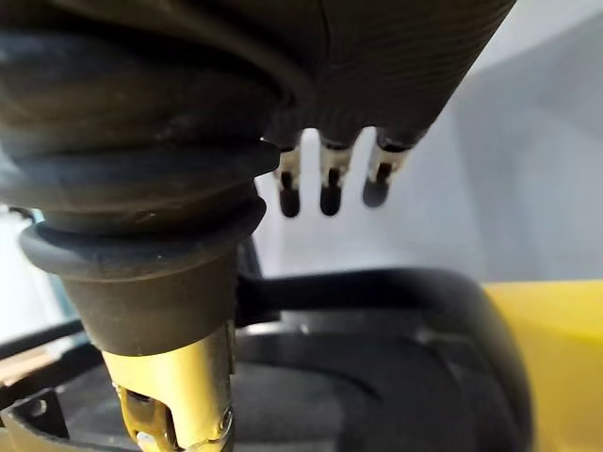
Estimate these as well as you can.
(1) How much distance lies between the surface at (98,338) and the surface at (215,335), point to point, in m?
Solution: 0.025 m
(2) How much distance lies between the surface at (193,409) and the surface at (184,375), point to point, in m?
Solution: 0.013 m
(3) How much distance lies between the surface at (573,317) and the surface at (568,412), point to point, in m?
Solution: 0.059 m
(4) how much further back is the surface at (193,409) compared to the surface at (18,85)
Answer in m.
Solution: 0.041 m
